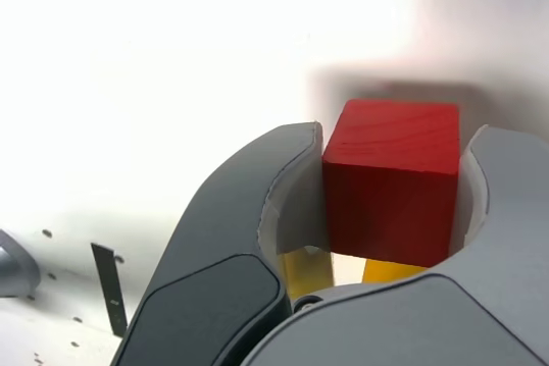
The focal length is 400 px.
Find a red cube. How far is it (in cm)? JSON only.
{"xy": [394, 177], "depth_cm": 11.3}
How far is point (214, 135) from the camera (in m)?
0.218
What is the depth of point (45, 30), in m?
0.207
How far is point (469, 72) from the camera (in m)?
0.165
